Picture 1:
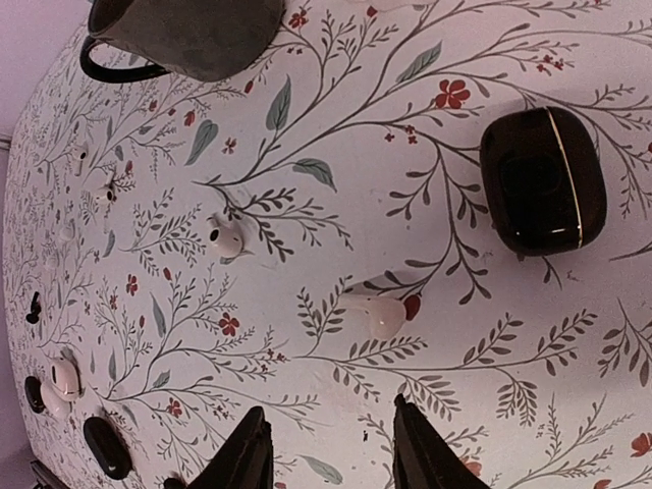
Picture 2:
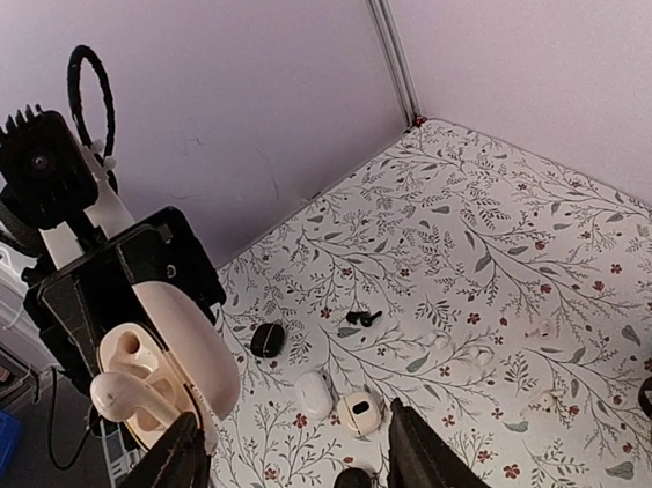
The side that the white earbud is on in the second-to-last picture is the left.
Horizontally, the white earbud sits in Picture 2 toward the left.
